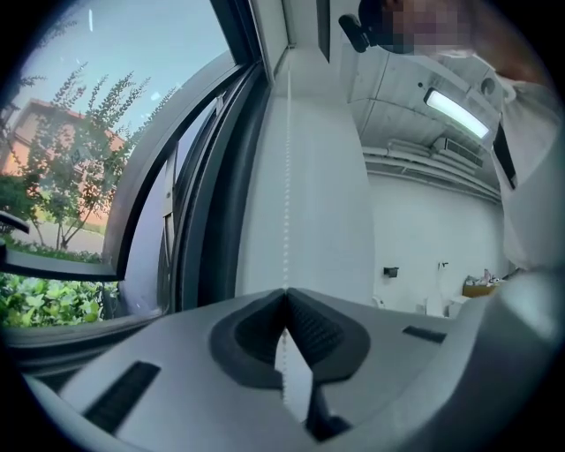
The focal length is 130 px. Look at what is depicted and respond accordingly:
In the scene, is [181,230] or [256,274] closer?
[181,230]

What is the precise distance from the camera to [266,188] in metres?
0.246

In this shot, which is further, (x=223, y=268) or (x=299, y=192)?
(x=299, y=192)

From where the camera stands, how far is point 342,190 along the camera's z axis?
0.221 meters

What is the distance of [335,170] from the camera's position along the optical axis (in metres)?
0.232

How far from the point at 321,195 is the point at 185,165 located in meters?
0.295

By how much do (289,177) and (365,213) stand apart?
15.3 cm

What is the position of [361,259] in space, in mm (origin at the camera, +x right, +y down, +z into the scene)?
(126, 57, 194)

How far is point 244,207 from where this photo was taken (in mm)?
240

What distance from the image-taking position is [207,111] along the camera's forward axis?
0.278 metres

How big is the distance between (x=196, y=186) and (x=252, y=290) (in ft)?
0.613

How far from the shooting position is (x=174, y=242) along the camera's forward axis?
0.157m

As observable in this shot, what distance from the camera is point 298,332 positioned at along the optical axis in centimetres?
8.4

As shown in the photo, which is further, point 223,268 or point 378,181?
point 378,181

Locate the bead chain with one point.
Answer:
(288, 177)

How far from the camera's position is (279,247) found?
21.9 cm

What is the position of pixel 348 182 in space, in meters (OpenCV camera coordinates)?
(0.118, -0.078, 0.223)

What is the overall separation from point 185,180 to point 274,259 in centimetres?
23.6
